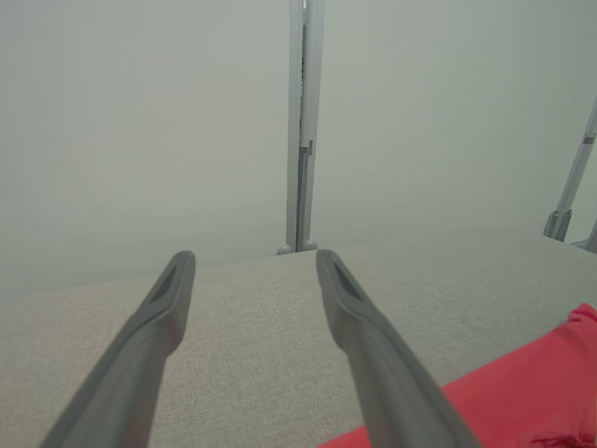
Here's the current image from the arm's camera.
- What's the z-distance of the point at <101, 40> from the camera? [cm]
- 48.5 centimetres
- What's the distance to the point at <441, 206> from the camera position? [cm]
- 94.6 centimetres
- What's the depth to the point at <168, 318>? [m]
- 0.076 metres
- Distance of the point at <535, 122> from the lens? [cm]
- 94.4 centimetres
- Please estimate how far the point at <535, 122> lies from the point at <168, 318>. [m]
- 1.168 metres
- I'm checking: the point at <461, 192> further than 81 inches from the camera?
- no
